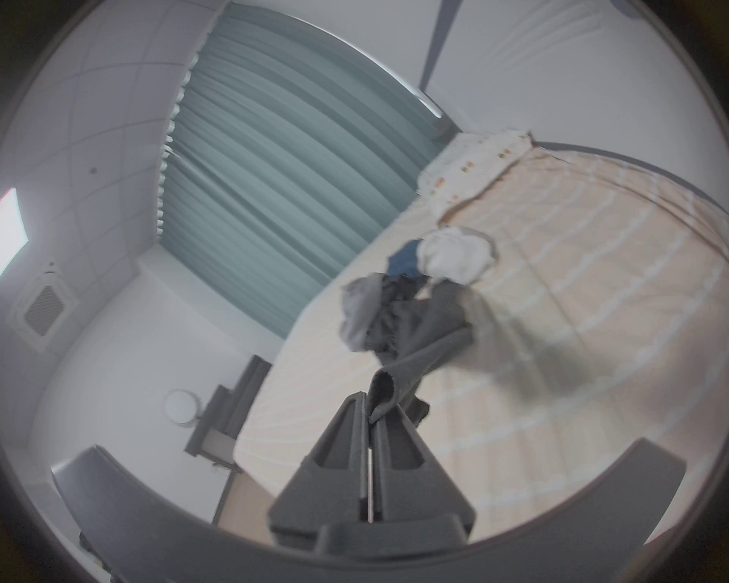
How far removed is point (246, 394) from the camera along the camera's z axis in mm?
2240

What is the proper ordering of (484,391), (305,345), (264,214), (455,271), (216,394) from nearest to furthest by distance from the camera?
(484,391) → (455,271) → (305,345) → (264,214) → (216,394)

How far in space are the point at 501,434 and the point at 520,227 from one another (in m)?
0.38

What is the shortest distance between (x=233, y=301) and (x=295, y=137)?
2441mm

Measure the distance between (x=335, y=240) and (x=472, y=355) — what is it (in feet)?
5.51

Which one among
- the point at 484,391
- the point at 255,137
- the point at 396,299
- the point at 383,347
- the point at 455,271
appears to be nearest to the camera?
the point at 484,391

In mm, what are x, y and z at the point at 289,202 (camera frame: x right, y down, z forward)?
(-664, -802, 1617)

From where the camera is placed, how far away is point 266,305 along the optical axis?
2.58 metres

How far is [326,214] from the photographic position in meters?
1.64

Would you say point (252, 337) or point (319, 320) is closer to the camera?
point (319, 320)

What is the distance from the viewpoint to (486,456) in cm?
16.5

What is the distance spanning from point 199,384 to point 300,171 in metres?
2.96

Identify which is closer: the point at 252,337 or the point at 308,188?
the point at 308,188

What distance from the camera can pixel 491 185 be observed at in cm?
51.3

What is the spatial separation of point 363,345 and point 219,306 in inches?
116.62

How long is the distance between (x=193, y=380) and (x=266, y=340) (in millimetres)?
1243

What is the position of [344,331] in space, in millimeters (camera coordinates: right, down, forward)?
(-52, 111, 543)

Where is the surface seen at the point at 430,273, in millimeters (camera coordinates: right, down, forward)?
(147, -40, 416)

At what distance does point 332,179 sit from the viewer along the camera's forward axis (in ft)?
4.74

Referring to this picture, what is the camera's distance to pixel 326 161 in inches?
53.42

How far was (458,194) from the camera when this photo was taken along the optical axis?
0.56 meters

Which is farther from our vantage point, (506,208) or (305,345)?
(305,345)

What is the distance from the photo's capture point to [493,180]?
0.49 metres
